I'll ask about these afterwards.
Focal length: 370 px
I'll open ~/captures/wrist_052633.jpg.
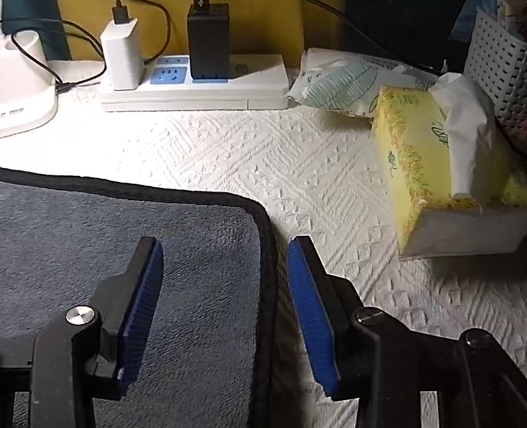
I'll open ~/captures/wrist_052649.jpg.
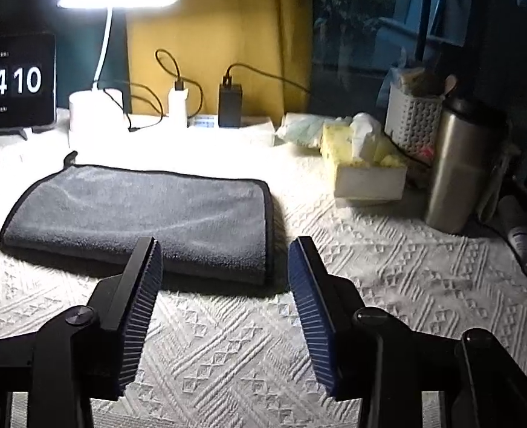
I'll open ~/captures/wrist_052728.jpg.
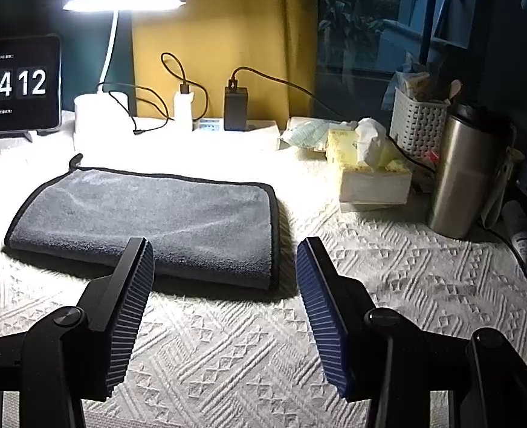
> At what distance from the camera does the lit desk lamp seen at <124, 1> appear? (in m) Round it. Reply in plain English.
The lit desk lamp seen at <124, 1> sits about 0.38 m away.
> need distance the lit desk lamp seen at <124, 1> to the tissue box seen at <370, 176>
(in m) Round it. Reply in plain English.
~0.38 m
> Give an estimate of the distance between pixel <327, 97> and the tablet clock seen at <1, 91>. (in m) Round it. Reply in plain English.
approx 0.62 m
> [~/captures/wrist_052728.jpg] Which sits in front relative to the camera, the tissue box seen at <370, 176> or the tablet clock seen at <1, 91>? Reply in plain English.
It's the tissue box.
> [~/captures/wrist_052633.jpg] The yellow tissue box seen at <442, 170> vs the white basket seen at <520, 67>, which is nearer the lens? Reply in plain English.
Going with the yellow tissue box.
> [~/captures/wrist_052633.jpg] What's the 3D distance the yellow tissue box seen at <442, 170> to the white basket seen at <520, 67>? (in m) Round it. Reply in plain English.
roughly 0.19 m
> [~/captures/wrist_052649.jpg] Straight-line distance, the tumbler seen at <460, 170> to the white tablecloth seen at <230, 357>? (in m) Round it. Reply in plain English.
Estimated: 0.33 m.
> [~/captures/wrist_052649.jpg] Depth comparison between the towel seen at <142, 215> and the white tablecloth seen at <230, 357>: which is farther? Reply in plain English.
That's the towel.
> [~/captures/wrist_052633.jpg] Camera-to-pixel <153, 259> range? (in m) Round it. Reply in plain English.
Somewhere near 0.11 m.
